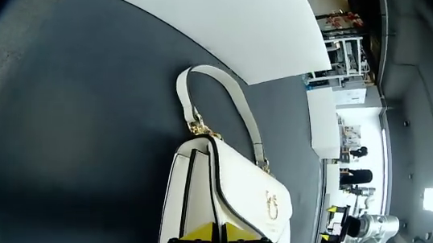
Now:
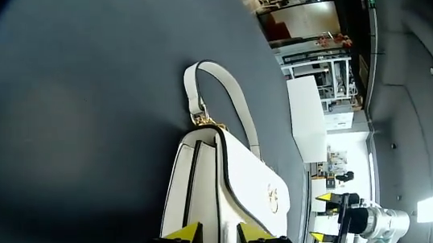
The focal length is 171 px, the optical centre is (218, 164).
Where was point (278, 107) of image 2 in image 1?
[301, 133]
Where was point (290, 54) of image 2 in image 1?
hidden
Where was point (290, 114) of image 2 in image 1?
[310, 125]
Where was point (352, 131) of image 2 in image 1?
[365, 106]
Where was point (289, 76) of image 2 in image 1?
hidden
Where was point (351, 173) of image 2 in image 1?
[364, 148]
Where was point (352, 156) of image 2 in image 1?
[366, 131]
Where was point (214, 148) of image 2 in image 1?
moved
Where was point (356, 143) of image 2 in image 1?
[369, 118]
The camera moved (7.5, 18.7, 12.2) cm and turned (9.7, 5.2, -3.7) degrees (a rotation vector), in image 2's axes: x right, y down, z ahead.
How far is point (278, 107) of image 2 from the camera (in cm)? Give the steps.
Match in image 1: (301, 133)
Lens distortion: too large to triangulate
Estimated depth ≈ 50.4 cm
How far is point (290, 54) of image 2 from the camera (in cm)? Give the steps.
Match in image 1: hidden, so can't triangulate
Estimated depth ≈ 257.4 cm
